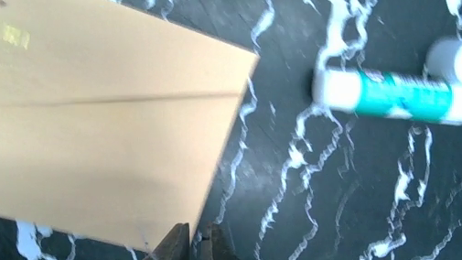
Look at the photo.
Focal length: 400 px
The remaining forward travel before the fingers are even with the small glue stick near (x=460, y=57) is 7.5 cm.
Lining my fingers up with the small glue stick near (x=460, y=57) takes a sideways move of 12.0 cm to the right.
